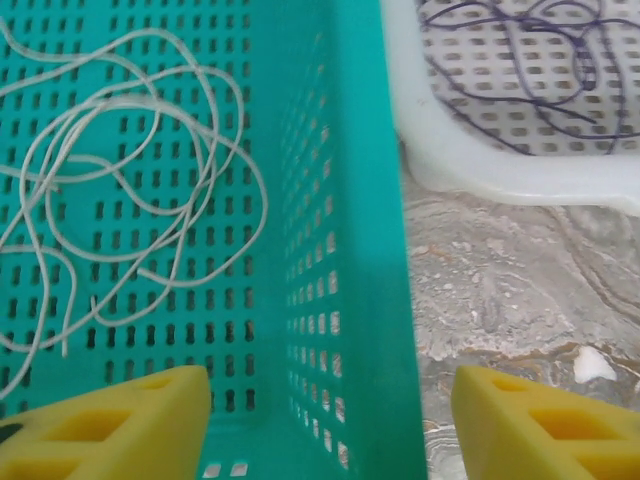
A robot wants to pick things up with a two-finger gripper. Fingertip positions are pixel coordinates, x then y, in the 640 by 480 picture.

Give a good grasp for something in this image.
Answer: [[101, 199], [142, 160]]

